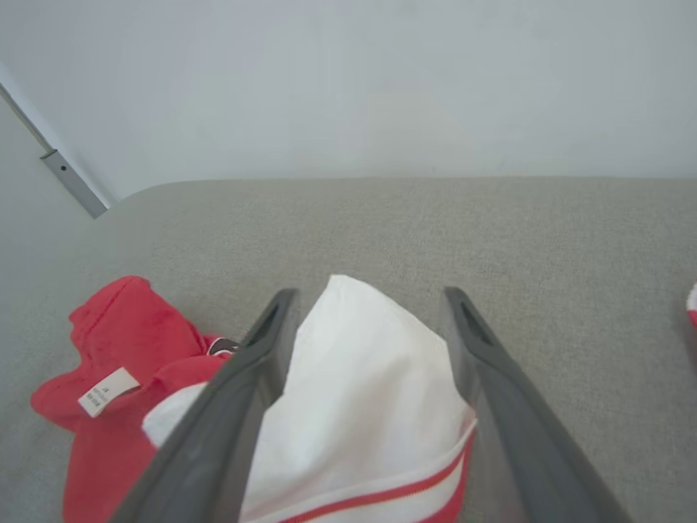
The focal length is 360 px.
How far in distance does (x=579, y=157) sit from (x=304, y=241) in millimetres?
388

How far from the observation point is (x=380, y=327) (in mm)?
169

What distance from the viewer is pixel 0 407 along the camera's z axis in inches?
12.62

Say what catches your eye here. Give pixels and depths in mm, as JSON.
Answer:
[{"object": "white panel", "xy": [368, 378], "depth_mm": 154}]

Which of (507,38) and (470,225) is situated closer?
(470,225)

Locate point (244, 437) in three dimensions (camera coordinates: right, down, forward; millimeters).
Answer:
(-20, 34, 69)

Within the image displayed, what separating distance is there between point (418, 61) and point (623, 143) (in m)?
0.284

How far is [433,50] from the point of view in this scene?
43.9 cm

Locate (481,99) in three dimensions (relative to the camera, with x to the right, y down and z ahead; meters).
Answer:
(0.176, -0.216, 0.455)

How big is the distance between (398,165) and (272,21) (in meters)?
0.270

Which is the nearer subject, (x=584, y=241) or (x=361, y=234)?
(x=584, y=241)

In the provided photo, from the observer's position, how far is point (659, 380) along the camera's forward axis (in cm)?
17.6

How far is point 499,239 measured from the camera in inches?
11.22

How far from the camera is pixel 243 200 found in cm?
46.4

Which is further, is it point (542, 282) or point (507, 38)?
point (507, 38)

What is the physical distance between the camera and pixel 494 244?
281 millimetres

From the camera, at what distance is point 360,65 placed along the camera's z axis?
1.612ft

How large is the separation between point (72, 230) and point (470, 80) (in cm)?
100.8
